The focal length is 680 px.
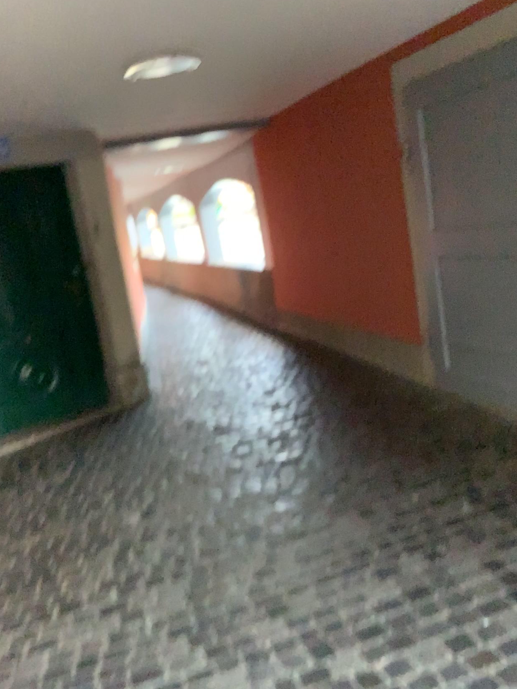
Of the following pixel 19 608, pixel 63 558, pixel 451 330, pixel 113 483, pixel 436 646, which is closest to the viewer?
pixel 436 646

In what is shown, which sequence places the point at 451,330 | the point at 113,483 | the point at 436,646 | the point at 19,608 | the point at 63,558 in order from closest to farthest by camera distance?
1. the point at 436,646
2. the point at 19,608
3. the point at 63,558
4. the point at 113,483
5. the point at 451,330

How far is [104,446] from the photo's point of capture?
443 centimetres

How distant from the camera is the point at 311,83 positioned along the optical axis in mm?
4520

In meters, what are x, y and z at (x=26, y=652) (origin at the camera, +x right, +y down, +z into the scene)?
(-0.81, 1.08, 2.35)

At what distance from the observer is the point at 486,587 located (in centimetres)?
230

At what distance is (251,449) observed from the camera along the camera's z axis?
398cm

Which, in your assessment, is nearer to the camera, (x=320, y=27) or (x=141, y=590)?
(x=141, y=590)

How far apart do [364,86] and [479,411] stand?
2.19 metres

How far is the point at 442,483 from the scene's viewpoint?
3.13 metres

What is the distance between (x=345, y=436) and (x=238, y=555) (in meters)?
1.32

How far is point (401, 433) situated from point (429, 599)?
5.20 ft

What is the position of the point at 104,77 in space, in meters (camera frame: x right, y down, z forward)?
(-0.72, -1.25, 3.18)

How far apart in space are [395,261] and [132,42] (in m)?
2.33

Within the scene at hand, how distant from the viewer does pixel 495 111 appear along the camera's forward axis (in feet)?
10.7

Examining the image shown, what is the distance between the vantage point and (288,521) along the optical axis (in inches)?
118

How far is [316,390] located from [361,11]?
2484 millimetres

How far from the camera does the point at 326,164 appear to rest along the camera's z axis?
5.01m

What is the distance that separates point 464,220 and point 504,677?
2.44 meters

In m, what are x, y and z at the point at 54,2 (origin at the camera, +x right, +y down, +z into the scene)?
(-0.68, -1.14, 2.26)

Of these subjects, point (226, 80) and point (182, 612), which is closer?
point (182, 612)

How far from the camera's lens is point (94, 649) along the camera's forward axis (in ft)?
7.55

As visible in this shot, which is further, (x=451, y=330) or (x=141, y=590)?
(x=451, y=330)
